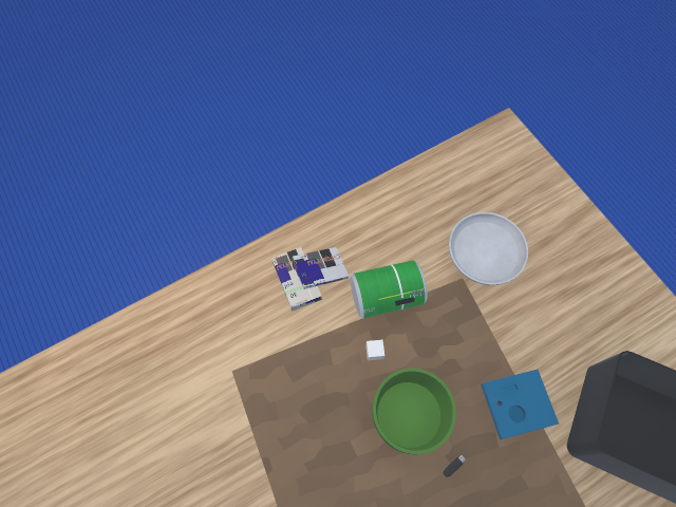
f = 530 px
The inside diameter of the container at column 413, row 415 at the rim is 110 mm.
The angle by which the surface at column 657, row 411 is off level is 0 degrees.
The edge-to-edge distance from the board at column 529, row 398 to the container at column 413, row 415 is 68 mm.
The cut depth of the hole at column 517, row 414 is 11 mm.
